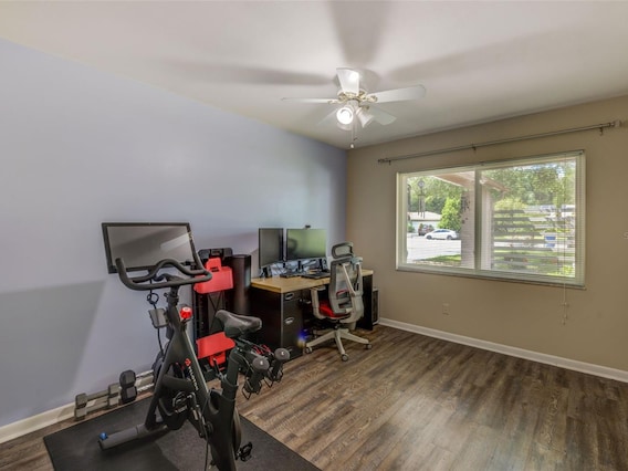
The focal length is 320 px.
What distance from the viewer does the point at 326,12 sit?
1.77 m

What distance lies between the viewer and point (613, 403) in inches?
99.1

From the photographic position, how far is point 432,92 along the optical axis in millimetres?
2809

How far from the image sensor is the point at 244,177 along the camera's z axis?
342 centimetres

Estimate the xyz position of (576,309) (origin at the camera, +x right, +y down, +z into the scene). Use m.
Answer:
(2.55, 0.71, 3.10)

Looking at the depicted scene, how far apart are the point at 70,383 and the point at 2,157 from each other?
161 centimetres

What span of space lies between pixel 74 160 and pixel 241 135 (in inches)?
61.4

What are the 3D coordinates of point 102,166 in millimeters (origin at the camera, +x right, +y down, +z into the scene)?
(-1630, -531, 2400)

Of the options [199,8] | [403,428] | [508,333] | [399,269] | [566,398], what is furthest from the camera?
[399,269]

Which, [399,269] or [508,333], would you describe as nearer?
[508,333]

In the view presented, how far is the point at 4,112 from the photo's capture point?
199 cm

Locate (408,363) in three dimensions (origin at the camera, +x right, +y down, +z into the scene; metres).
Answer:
(0.96, 1.30, 3.22)

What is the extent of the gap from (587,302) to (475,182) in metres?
1.59

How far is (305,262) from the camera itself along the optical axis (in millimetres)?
4214

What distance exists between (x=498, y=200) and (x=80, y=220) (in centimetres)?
401

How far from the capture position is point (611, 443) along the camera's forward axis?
2061 mm

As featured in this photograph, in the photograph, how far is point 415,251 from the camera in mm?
4278

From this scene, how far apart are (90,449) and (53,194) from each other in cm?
169

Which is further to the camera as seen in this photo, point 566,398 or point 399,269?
point 399,269

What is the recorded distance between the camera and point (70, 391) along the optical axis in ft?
7.38

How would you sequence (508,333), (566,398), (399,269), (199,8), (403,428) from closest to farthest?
(199,8) < (403,428) < (566,398) < (508,333) < (399,269)

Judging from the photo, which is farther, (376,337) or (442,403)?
(376,337)

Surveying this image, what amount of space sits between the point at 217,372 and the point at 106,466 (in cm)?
100
